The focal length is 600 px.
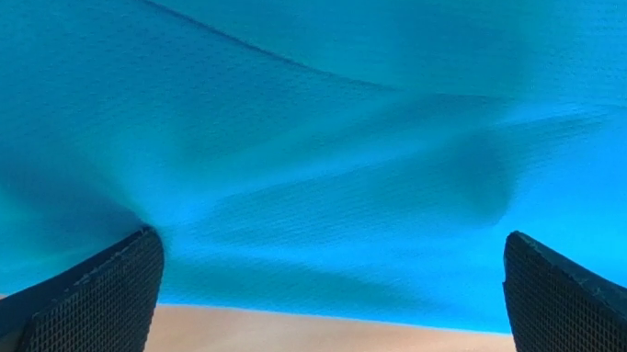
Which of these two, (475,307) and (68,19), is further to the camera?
(475,307)

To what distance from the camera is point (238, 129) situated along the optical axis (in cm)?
13.0

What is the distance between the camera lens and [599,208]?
16.3cm

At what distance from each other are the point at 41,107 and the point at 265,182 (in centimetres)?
5.1

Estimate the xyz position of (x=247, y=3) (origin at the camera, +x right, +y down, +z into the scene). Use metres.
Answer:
(-0.013, -0.033, 0.115)

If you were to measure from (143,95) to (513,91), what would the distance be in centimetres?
8.1

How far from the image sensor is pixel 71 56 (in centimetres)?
11.8

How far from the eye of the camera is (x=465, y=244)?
16.7cm

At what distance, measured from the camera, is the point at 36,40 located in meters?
0.116

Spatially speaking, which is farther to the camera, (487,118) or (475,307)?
(475,307)

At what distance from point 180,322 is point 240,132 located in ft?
0.260

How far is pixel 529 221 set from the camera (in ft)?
0.537

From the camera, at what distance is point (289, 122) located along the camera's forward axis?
0.131 metres

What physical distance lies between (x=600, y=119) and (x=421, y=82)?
1.90 inches

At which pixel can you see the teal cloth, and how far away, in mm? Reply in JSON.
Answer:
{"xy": [359, 78], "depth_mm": 127}

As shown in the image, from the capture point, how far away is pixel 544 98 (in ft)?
0.444

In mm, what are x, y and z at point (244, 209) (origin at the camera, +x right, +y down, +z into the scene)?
(-17, 8, 150)

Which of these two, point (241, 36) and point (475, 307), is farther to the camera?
point (475, 307)
